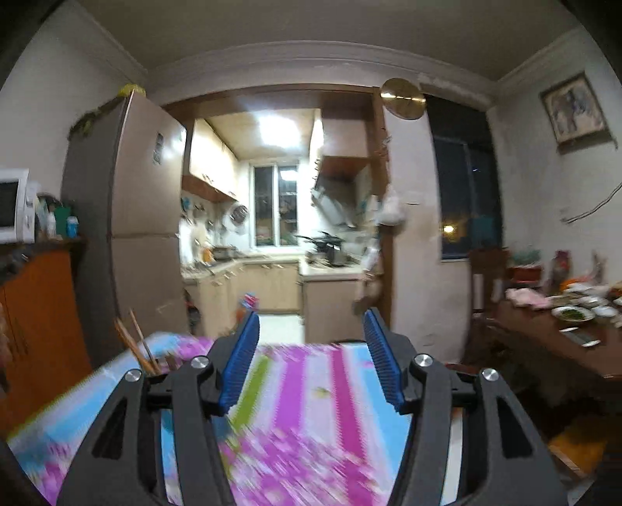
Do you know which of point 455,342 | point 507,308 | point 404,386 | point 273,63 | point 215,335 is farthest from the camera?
point 215,335

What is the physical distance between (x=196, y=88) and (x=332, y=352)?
1.920m

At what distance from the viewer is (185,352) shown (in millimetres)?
629

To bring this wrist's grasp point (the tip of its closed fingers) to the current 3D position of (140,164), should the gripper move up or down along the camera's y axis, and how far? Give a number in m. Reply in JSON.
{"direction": "up", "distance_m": 0.481}

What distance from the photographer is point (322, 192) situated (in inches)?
98.76

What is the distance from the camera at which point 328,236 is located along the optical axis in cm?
248.8

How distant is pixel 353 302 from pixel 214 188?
1942mm

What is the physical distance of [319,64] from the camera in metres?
1.336

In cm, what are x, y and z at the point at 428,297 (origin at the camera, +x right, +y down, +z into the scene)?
(79.9, 28.0, 149.9)

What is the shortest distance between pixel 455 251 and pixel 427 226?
34.5cm

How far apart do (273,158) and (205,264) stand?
1998 millimetres

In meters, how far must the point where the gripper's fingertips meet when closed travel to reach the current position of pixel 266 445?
0.346

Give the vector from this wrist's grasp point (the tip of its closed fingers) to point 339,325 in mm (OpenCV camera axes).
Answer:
(205, 483, 1649)

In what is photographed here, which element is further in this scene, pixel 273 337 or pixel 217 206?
pixel 217 206

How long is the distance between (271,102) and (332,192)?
3.624 ft

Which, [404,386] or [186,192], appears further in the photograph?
[186,192]

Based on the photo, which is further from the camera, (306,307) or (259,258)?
(259,258)

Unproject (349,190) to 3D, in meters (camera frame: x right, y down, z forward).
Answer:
(0.375, -0.677, 2.347)

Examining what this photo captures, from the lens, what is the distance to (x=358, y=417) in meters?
0.382

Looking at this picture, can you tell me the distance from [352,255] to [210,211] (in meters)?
2.105

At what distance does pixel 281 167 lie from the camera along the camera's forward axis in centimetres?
362.7

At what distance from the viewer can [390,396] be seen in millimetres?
76

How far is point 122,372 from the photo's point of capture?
0.440 metres

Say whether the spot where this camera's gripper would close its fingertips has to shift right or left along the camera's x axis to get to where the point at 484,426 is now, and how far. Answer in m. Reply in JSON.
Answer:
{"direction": "right", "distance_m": 0.053}

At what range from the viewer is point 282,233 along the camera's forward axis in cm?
372.0

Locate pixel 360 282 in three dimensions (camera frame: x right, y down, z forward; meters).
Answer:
(0.332, 0.174, 1.618)

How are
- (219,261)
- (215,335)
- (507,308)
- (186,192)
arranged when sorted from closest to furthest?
1. (507,308)
2. (215,335)
3. (186,192)
4. (219,261)
